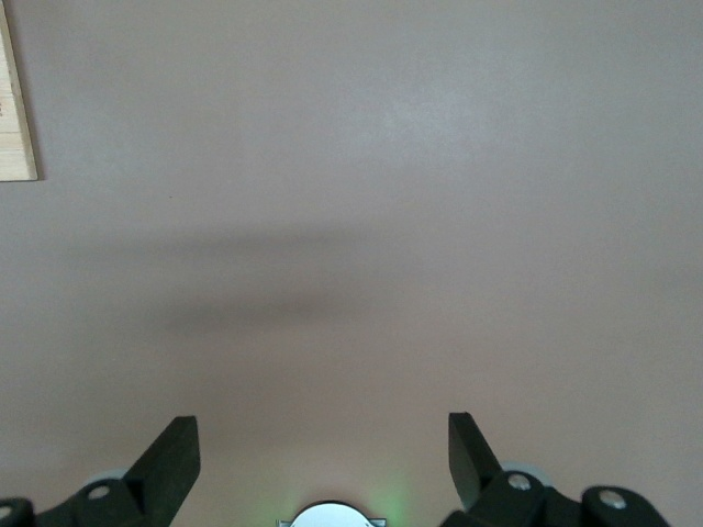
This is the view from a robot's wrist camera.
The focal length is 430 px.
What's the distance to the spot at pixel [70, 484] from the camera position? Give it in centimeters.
70.5 centimeters.
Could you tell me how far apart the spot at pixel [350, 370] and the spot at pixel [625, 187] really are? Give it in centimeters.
47.5 centimeters.
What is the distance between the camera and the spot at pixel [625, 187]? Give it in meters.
0.589 meters.
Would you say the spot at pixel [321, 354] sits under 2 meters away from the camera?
Yes.
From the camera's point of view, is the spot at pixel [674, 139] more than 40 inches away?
No.
